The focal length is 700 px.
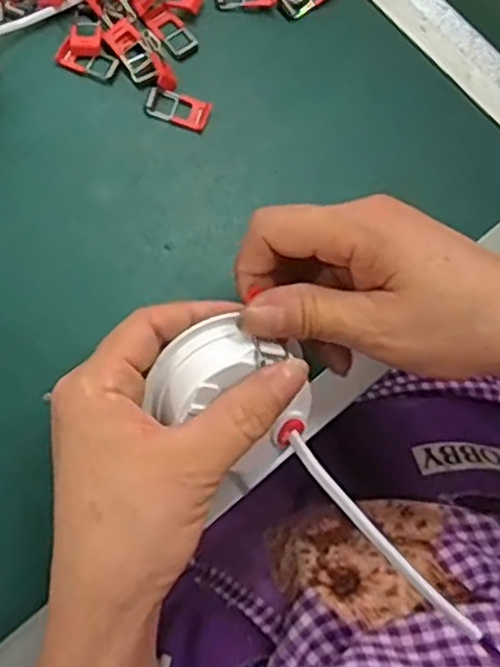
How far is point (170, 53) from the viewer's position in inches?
15.36

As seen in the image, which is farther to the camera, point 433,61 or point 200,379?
point 433,61

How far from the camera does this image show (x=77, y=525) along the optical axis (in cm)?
25.7

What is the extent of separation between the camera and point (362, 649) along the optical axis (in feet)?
1.089

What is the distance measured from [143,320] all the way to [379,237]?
0.097m

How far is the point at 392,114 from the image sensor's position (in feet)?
1.356

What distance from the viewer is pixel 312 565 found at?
1.312ft

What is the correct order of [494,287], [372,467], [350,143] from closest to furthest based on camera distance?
[494,287] → [350,143] → [372,467]

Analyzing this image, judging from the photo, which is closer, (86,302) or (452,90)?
(86,302)

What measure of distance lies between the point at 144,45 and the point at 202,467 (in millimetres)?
248

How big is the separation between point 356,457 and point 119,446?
0.873 feet

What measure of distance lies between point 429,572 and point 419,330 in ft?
0.567

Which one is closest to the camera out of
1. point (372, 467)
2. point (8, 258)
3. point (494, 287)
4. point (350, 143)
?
point (494, 287)

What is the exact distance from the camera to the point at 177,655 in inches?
16.75

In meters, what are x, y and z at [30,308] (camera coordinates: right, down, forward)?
(-0.116, -0.014, 0.363)

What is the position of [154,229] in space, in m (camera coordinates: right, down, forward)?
(-0.053, -0.058, 0.380)

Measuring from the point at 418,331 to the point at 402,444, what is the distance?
226mm

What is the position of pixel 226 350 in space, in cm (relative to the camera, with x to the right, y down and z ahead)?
(-1.0, 0.5, 28.5)

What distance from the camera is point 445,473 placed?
1.560 feet

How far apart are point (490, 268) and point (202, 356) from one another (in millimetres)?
112

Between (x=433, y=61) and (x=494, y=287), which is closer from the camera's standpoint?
(x=494, y=287)

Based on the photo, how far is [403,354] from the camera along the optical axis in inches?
10.81

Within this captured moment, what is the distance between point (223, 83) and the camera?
1.290 ft
